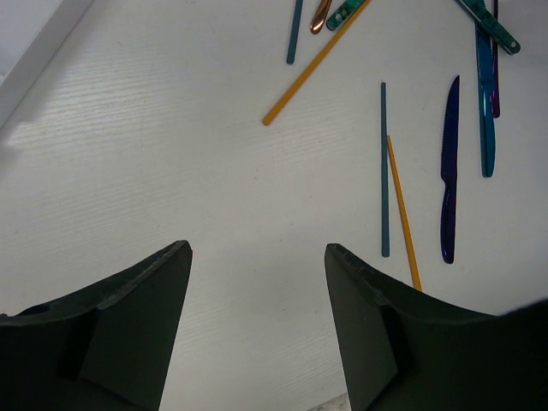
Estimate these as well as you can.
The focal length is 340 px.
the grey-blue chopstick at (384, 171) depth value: 35.7 cm.
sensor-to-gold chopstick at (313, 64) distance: 32.6 cm.
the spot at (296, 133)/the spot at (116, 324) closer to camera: The spot at (116, 324).
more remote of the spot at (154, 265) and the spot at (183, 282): The spot at (183, 282).
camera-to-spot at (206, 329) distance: 32.4 cm.
